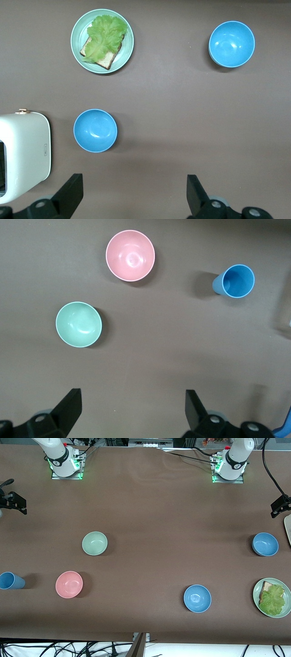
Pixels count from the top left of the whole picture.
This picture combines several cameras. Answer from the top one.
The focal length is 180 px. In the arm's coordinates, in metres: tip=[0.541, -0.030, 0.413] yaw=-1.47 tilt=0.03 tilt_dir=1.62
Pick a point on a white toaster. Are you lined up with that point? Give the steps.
White toaster: at (23, 156)
Where the gripper would land: (148, 119)
Error right in the image ≈ -0.330 m
Error up in the image ≈ -0.074 m
Image right, in the arm's axes = (cos(yaw), sin(yaw)) = (cos(-1.47), sin(-1.47)) = (0.101, -0.995)
Image up, in the arm's axes = (-sin(yaw), cos(yaw)) = (0.995, 0.101)
Move = error right × image right + error up × image up = -0.330 × (0.101, -0.995) + (-0.074) × (0.995, 0.101) = (-0.107, 0.321) m
Goal = tip + move = (0.541, -0.030) + (-0.107, 0.321) = (0.434, 0.291) m
Distance to move = √((-0.107)² + 0.321²) = 0.338 m
Lined up (within 0.02 m)? 0.338 ≥ 0.02, so no
